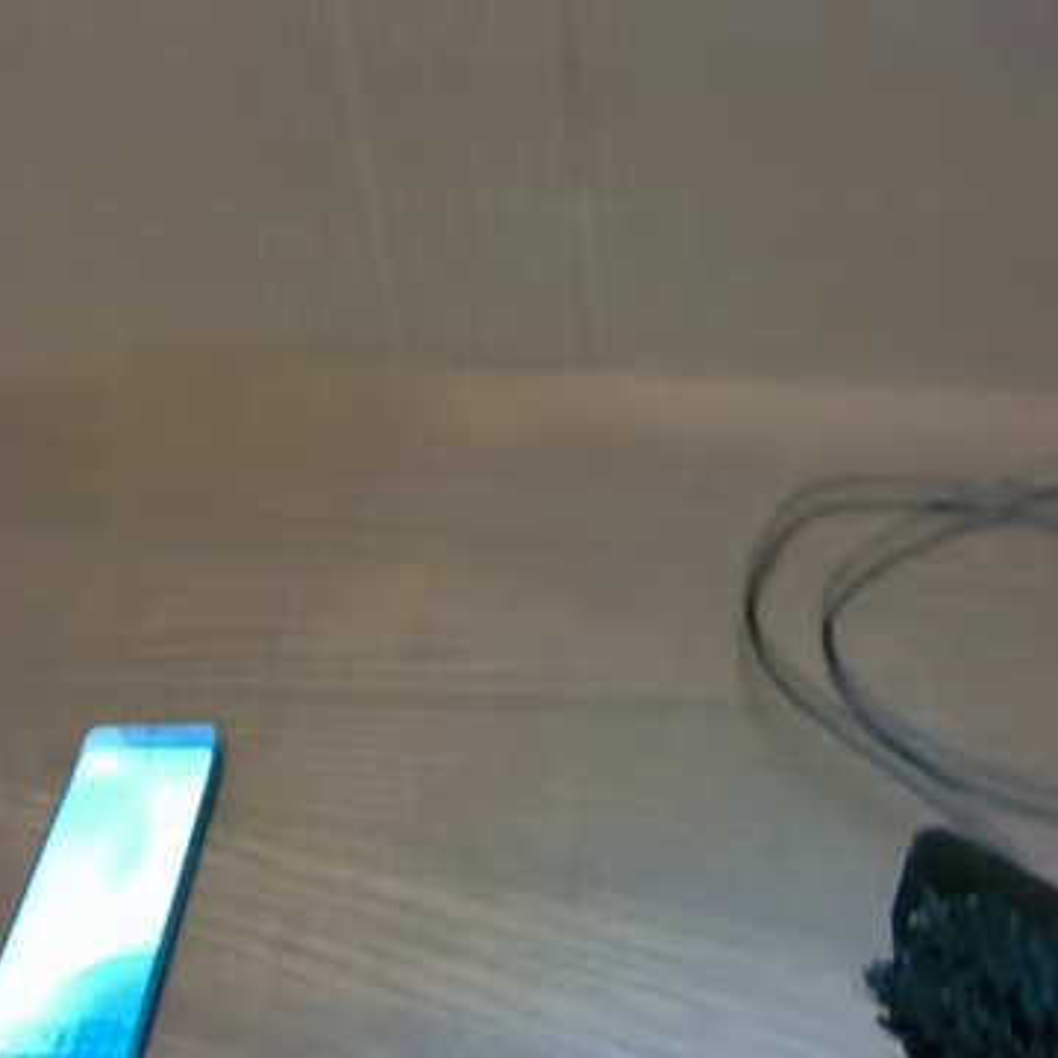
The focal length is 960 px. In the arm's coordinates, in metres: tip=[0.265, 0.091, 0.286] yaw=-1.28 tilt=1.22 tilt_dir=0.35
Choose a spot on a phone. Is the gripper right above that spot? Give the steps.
Phone: pixel (72, 997)
Going straight down, the gripper lands: below the picture
Error right in the picture ≈ -0.196 m
Error up in the picture ≈ 0.092 m
Picture right, in the arm's axes = (cos(yaw), sin(yaw)) = (cos(-1.28), sin(-1.28)) = (0.287, -0.958)
Picture up, in the arm's axes = (-sin(yaw), cos(yaw)) = (0.958, 0.287)
Move = error right × picture right + error up × picture up = -0.196 × (0.287, -0.958) + 0.092 × (0.958, 0.287) = (0.032, 0.214) m
New position = tip + move = (0.265, 0.091) + (0.032, 0.214) = (0.297, 0.305) m
Length of the move = √(0.032² + 0.214²) = 0.216 m
Lined up (within 0.02 m)? 0.216 ≥ 0.02, so no
